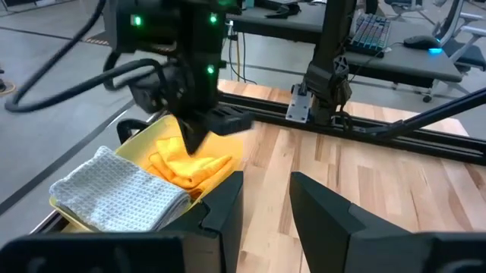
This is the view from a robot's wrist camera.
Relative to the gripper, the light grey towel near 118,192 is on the left.
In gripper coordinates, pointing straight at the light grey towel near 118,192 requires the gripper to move down.
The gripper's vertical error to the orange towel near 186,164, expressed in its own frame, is 0.129 m down.
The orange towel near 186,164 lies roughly 0.333 m from the fingertips.
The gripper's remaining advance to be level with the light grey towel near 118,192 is 0.220 m.
